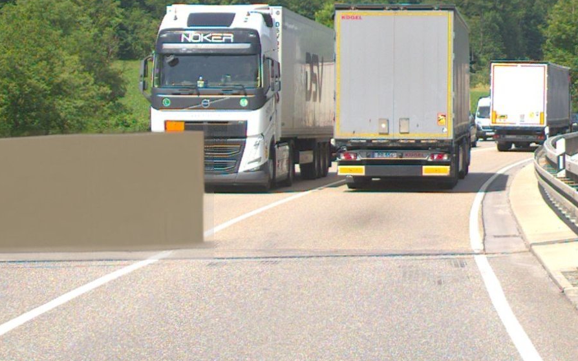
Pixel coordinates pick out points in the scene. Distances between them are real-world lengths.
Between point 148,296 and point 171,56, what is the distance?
2866 centimetres

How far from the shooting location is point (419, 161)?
4835cm

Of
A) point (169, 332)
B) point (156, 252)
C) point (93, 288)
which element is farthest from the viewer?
point (156, 252)

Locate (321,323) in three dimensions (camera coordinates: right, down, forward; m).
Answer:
(0.24, 1.06, 16.38)

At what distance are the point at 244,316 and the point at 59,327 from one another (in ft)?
5.17

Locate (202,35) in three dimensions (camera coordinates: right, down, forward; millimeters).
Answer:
(-1941, -3218, 49699)

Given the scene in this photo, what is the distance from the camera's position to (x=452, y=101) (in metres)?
45.8

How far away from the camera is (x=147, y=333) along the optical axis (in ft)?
51.4

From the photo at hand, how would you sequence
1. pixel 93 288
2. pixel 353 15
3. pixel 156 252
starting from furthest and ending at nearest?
pixel 353 15 > pixel 156 252 > pixel 93 288

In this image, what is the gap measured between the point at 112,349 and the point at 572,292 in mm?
6120

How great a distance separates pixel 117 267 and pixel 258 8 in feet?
85.0

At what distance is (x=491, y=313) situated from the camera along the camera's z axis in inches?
687

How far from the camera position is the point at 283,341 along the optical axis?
589 inches

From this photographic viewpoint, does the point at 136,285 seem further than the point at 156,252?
No

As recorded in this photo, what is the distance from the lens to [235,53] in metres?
48.3

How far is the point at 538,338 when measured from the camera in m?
15.3

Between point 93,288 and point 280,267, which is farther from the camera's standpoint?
point 280,267

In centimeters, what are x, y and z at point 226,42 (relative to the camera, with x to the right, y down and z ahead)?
(-131, -289, 4672)

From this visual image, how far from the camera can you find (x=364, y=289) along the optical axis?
19.8m

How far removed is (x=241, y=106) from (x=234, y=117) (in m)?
0.29

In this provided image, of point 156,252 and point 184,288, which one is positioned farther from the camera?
point 156,252

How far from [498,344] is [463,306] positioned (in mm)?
3416

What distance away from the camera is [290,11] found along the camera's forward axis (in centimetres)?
4899
